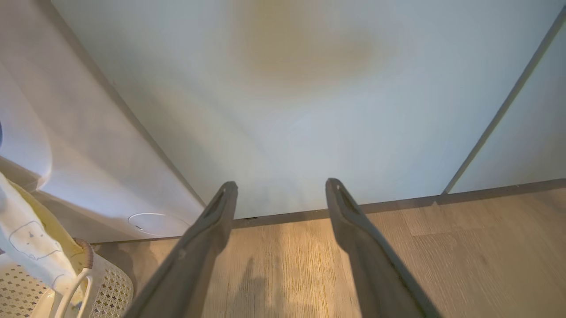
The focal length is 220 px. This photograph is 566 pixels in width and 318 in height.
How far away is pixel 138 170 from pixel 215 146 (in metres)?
0.12

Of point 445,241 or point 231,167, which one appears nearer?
point 231,167

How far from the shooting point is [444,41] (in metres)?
0.18

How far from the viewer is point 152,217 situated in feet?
1.30

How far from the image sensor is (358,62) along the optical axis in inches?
7.74

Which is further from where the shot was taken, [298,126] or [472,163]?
[472,163]

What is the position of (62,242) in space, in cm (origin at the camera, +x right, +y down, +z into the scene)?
(-35.8, 13.3, 33.0)

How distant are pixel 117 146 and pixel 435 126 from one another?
15.37 inches

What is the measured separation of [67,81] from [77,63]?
0.082 ft

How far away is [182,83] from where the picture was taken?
7.89 inches

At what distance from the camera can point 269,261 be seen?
437 millimetres

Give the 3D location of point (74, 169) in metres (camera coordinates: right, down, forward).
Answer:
(-0.284, 0.013, 0.283)

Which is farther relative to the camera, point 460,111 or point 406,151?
point 406,151

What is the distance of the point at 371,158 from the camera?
0.992 ft

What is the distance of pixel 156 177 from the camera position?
305 millimetres

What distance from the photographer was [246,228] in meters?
0.49

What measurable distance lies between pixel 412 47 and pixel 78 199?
1.653ft
